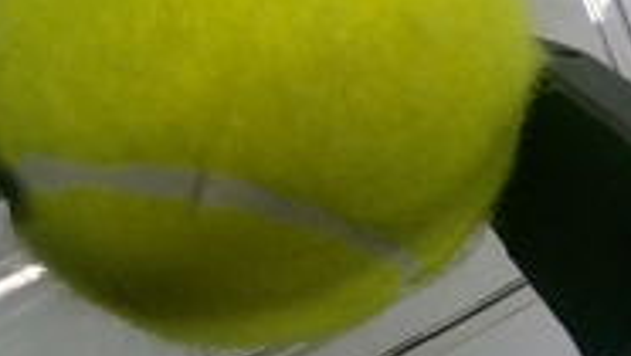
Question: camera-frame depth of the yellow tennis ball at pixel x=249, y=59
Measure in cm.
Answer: 5.8 cm

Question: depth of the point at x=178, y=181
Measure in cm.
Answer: 6.1 cm

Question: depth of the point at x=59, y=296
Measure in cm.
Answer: 17.4 cm

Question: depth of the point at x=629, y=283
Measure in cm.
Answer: 8.3 cm

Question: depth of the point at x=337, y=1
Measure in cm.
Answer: 5.9 cm

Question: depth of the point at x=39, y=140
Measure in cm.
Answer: 6.4 cm

